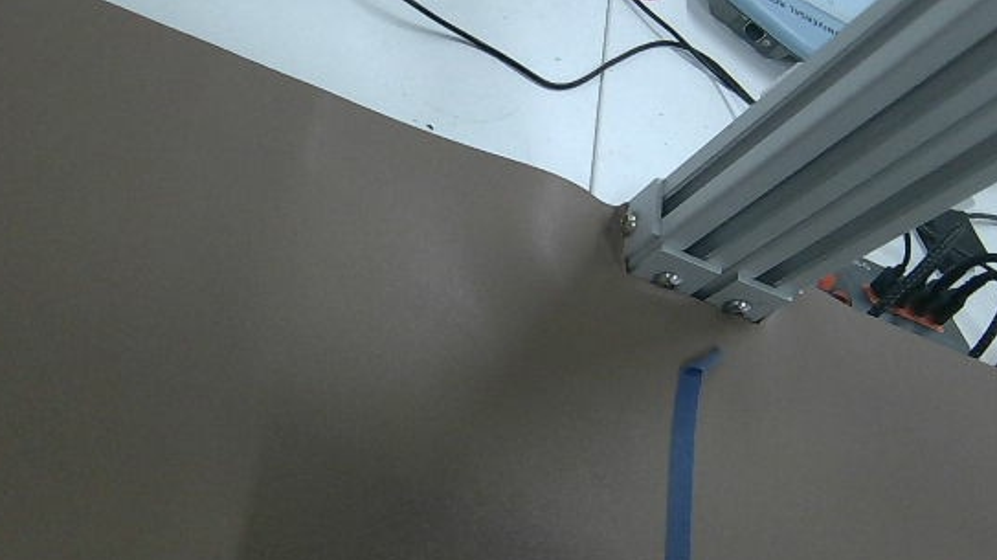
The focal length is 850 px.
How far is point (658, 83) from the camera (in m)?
0.562
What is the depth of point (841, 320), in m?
0.372
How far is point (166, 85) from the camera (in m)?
0.288
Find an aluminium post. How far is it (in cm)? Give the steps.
Location: (840, 190)
Edge pixels: (832, 45), (961, 200)
Apparent span = √((961 - 832)² + (200 - 45)²) = 202 px
Real span ≈ 6.4 cm
Distance = focal length × real span / apparent span = 850 × 6.4 / 202 = 26.9 cm
